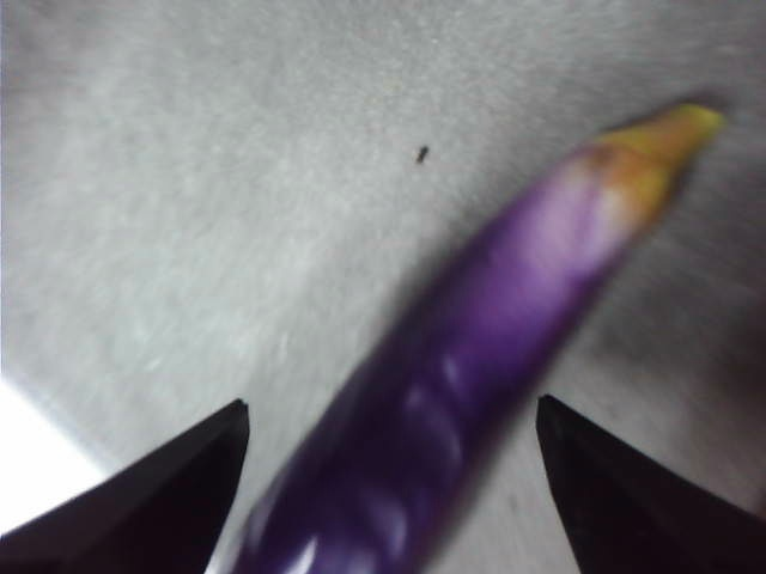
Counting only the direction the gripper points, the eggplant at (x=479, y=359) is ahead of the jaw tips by 1.3 centimetres.
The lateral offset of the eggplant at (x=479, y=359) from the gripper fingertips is 2.0 centimetres right.
